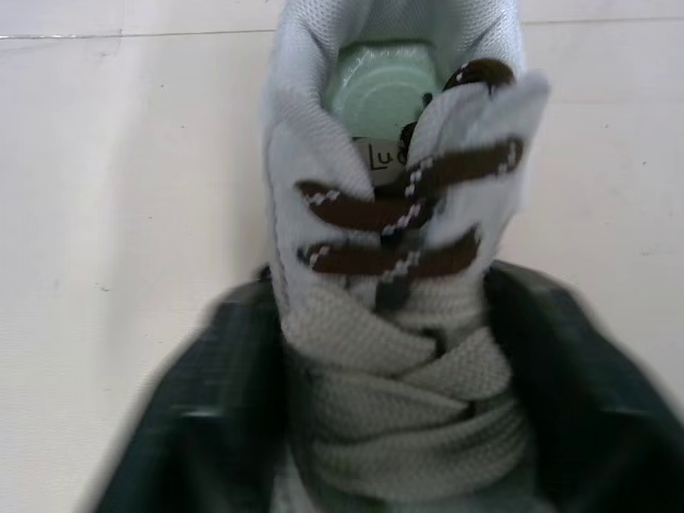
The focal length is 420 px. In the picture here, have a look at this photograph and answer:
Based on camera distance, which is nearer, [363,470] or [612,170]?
[363,470]

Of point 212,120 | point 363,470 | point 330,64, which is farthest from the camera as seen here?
point 212,120

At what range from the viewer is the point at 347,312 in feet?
0.213

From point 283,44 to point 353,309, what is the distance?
56 mm

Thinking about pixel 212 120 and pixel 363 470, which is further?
pixel 212 120

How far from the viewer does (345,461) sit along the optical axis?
65mm

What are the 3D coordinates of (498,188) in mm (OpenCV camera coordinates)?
(26, -10, 70)

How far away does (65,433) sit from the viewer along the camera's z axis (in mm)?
100

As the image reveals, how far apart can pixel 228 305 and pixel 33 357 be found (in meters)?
0.070

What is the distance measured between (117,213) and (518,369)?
0.371ft

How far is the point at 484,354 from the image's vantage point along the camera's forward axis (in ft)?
0.231

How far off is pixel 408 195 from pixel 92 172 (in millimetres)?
107

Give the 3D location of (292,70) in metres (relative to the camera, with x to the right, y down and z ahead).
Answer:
(-0.010, -0.035, 0.081)

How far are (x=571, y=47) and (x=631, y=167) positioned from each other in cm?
4.7

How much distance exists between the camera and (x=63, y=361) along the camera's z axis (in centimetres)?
10.6

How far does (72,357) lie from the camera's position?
107 mm

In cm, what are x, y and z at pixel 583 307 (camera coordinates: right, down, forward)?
(3.9, 0.9, 6.9)

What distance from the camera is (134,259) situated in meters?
0.117

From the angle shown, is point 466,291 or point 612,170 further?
point 612,170

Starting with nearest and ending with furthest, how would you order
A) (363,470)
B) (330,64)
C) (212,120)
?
(363,470), (330,64), (212,120)

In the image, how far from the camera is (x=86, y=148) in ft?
0.430

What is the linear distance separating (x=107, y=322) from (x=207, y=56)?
9.2 centimetres

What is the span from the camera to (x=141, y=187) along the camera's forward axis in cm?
12.5
